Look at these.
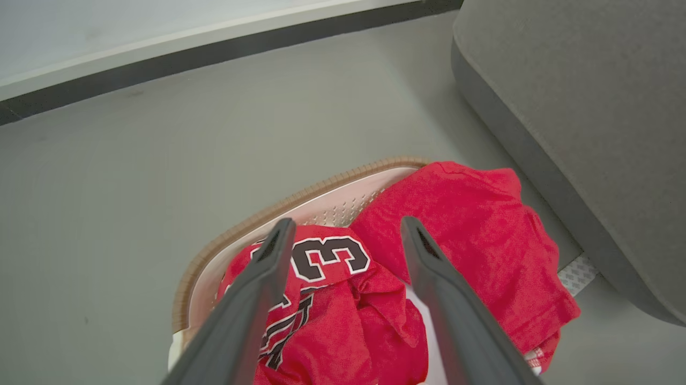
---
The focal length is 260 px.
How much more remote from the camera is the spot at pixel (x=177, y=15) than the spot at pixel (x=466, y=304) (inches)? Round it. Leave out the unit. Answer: 13
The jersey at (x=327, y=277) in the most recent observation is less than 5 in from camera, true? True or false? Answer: False.
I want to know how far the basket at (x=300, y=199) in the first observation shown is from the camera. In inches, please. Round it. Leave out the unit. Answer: 10
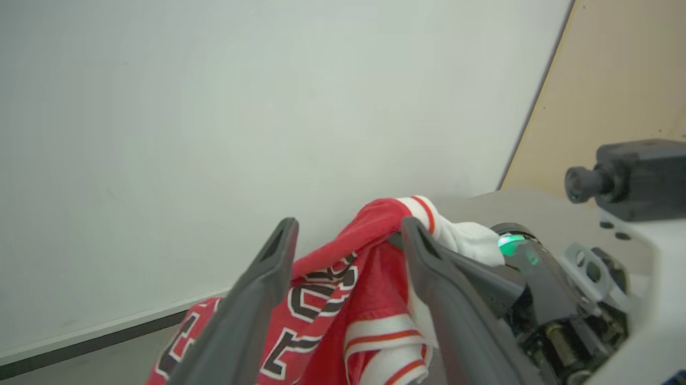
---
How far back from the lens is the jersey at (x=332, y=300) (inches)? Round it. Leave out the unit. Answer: 5
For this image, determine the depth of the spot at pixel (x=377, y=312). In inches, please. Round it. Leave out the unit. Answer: 5
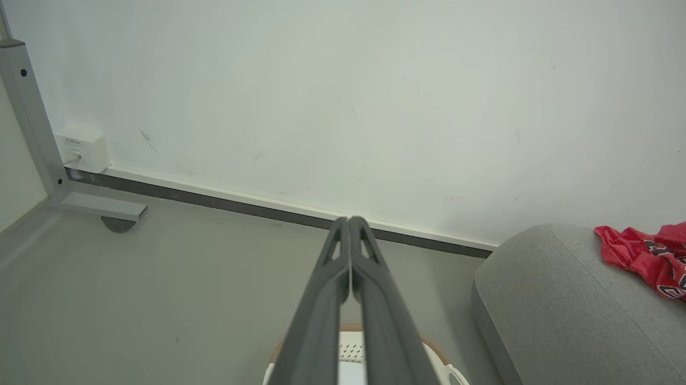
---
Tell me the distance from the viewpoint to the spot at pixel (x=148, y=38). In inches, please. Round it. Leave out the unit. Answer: 19
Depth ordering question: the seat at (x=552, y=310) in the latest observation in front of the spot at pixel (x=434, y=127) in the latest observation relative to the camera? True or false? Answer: True.
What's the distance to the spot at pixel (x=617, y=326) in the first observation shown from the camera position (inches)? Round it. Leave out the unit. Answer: 14
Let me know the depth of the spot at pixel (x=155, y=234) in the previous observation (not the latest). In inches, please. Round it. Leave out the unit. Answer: 21
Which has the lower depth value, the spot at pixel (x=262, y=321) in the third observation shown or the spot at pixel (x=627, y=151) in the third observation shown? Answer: spot at pixel (x=262, y=321) in the third observation shown
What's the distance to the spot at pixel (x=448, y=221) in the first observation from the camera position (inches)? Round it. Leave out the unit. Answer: 10
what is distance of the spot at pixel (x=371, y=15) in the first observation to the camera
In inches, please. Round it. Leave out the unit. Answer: 22
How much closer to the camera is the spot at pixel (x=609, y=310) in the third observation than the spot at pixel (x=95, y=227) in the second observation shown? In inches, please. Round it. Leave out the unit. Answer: 4
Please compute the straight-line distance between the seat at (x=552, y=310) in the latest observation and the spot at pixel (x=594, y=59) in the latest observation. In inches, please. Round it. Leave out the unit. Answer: 21
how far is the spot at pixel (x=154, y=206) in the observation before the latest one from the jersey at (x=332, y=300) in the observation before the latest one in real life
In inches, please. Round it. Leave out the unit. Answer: 21
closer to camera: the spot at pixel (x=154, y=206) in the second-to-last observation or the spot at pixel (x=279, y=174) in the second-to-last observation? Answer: spot at pixel (x=154, y=206) in the second-to-last observation
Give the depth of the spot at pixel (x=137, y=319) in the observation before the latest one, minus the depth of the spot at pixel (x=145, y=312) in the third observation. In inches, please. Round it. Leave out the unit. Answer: 4
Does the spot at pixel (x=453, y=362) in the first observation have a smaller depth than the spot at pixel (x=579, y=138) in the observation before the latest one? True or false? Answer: True.
